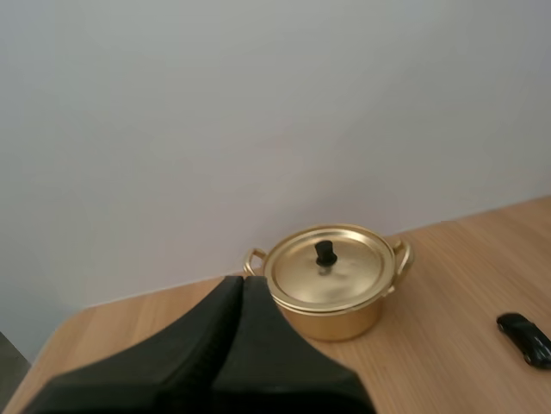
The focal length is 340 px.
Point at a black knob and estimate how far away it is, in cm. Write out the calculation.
Location: (325, 259)
Opposite edges: (325, 240), (327, 266)
Size in the image = sqrt((327 - 325)^2 + (266 - 240)^2) = 26 px
Real size: about 3.2 cm
Depth = focal length * real size / size in the image = 340 * 3.2 / 26 = 41.8 cm
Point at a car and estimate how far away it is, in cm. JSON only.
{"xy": [532, 342], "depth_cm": 33.4}
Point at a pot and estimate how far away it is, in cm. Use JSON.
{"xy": [331, 275], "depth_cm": 40.1}
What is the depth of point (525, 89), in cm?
49.1
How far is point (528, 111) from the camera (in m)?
0.51
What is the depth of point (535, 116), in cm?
51.2
